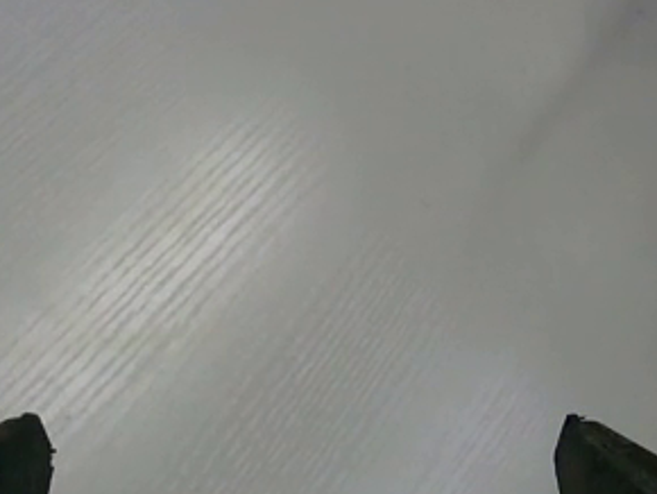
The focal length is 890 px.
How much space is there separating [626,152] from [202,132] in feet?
0.728

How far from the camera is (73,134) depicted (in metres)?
0.342

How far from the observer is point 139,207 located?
34.3 centimetres

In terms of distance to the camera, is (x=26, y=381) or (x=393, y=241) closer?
(x=26, y=381)

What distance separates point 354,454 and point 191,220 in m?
0.112

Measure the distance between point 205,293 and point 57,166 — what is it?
0.072 meters

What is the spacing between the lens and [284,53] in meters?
0.391

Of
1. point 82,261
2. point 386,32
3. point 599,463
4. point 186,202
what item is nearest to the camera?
point 599,463

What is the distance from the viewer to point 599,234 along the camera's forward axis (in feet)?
1.419

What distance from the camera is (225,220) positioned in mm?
356

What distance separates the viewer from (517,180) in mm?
422

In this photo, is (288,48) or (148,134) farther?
(288,48)

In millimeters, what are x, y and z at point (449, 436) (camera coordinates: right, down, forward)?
(51, 80, 367)

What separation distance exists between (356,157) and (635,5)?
20.5 centimetres

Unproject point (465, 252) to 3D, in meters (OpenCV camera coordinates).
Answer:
(0.061, 0.003, 0.397)

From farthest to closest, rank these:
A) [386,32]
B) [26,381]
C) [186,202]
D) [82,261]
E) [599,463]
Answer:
[386,32], [186,202], [82,261], [26,381], [599,463]

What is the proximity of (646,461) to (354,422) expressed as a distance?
0.240 metres

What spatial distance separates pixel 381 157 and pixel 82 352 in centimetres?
15.6

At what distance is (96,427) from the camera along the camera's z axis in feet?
1.022

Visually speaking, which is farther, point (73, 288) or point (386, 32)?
point (386, 32)

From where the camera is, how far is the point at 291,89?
0.386 m

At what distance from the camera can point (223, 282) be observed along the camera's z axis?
348mm

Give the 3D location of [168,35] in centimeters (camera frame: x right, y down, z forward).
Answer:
(-6.5, -8.5, 37.1)
